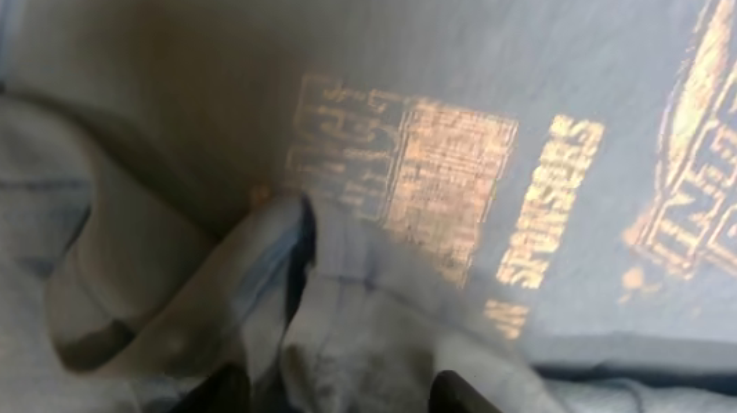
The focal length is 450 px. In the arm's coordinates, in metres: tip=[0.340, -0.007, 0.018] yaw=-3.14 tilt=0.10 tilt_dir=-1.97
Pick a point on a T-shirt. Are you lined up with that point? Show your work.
T-shirt: at (369, 323)
Where the gripper would land: (338, 371)
Offset right in the picture ≈ 0.007 m
Offset up in the picture ≈ 0.009 m
Picture right, in the arm's axes = (cos(yaw), sin(yaw)) = (cos(-3.14), sin(-3.14)) = (-1.000, -0.002)
Picture up, in the arm's axes = (-sin(yaw), cos(yaw)) = (0.002, -1.000)
Move = offset right × picture right + offset up × picture up = 0.007 × (-1.000, -0.002) + 0.009 × (0.002, -1.000) = (-0.007, -0.009) m
Target = tip + move = (0.340, -0.007) + (-0.007, -0.009) = (0.333, -0.016) m
Distance to move = √((-0.007)² + (-0.009)²) = 0.011 m
Lined up (within 0.02 m)? 0.011 < 0.02, so yes
